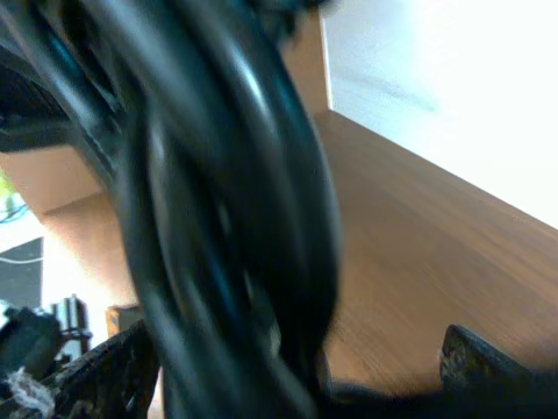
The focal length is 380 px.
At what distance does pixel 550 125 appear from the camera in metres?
0.555

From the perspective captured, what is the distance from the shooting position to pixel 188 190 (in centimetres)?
7.3

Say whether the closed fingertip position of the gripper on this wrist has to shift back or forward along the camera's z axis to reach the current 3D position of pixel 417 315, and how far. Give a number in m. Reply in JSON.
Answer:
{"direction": "forward", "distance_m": 0.432}

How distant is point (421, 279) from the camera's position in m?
0.577

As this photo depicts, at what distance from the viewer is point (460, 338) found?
8.3 centimetres

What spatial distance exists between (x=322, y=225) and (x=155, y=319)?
4.0 cm

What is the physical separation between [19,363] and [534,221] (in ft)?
2.502

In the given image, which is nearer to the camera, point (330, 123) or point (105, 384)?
point (105, 384)

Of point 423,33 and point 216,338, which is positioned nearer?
point 216,338

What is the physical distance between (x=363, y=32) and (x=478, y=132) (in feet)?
1.232

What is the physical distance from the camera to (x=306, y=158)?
66mm

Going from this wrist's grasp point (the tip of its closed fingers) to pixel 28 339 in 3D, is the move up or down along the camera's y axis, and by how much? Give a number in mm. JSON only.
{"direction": "down", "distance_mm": 103}

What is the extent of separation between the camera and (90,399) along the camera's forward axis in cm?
6.5

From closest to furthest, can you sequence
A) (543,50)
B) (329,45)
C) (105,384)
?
(105,384), (543,50), (329,45)

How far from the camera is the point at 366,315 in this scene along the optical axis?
0.542 metres

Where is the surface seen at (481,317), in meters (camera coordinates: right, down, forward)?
(0.283, 0.150, 0.507)

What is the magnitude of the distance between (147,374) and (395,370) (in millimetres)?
453

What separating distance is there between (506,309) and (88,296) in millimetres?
667

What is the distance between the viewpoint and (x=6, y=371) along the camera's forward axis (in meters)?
0.389

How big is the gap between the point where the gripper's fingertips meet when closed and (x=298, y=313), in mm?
26

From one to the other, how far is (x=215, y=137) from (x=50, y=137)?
3.45 inches

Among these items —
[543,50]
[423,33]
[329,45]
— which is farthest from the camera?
[329,45]

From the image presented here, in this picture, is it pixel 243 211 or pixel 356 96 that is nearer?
pixel 243 211

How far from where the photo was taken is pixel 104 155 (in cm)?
9.2

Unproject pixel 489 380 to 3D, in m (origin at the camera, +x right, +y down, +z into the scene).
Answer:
(0.040, 0.032, 0.069)

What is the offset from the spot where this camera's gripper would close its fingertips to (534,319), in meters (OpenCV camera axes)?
(0.342, 0.116, 0.395)

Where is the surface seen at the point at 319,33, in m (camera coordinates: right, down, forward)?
(0.111, -0.482, 1.022)
